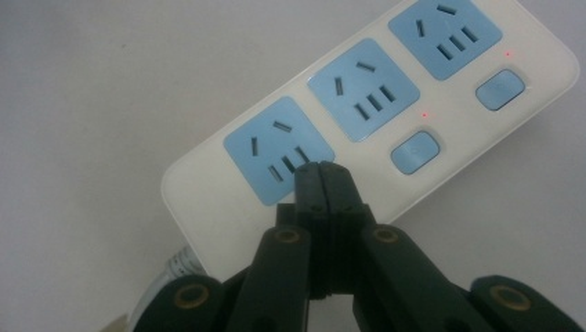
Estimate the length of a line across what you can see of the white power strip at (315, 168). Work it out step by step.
Real size ≈ 16.2 cm
Edge pixels: (197, 252), (531, 16)
Apparent size = √((531 - 197)² + (252 - 16)²) = 409 px
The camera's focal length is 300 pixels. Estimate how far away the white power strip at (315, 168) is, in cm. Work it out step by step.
Distance from the camera = focal length · real size / apparent size = 300 · 16.2 / 409 = 11.9 cm
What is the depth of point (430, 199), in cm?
13.8
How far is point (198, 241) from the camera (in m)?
0.116
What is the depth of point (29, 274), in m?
0.150
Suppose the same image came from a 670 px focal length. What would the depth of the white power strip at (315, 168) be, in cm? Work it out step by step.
Distance from the camera = focal length · real size / apparent size = 670 · 16.2 / 409 = 26.5 cm
